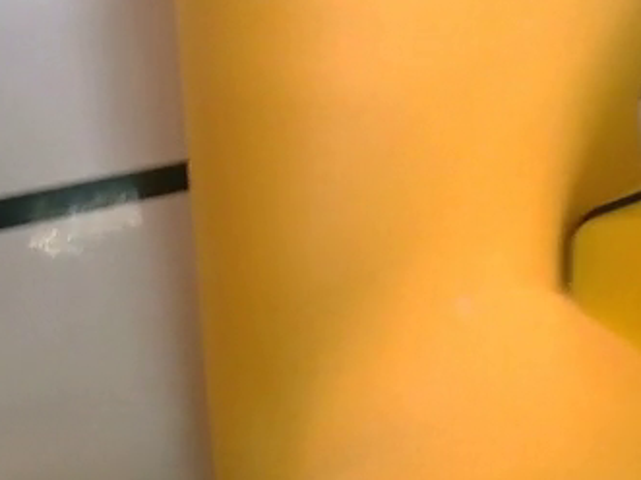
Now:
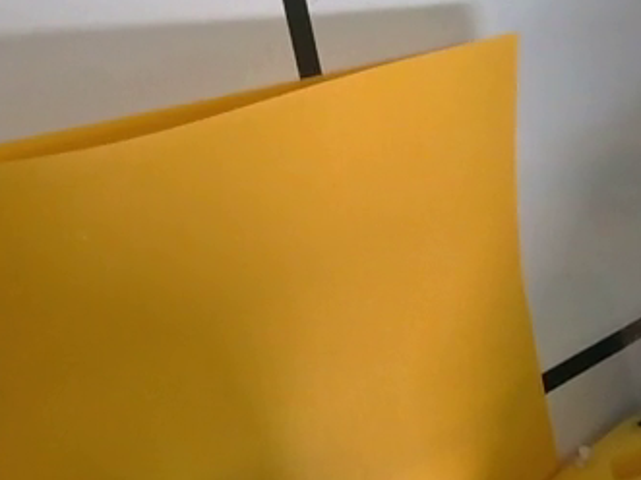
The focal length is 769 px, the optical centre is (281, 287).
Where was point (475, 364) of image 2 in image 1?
[581, 40]
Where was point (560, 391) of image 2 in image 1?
out of view
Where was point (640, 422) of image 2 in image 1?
out of view
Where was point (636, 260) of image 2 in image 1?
out of view
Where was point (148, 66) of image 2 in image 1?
out of view
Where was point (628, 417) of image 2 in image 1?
out of view
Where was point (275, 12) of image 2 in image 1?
out of view
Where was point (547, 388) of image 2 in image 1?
out of view
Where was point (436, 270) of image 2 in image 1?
out of view
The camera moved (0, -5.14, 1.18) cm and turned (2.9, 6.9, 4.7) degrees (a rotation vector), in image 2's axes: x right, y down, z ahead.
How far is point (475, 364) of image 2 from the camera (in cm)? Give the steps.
Match in image 1: (581, 40)
Lens distortion: small
With the camera's turn undone = (581, 40) rotated by (-2.9, -6.9, -4.7) degrees = (457, 72)
Shift in y = 72 - 364 = -292 px
Pixels from centre = 72 - 287 = -215 px
Depth = (focal length * move down - pixels from centre * move ahead) / shift = (769 * (-5.14) - (-215) * 1.18) / (-292) = (-3952.66 - (-253.7)) / (-292) = -3698.96 / (-292) = 12.7 cm
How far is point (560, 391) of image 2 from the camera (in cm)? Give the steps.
Match in image 1: out of view, so can't triangulate
Estimated depth ≈ 13.8 cm
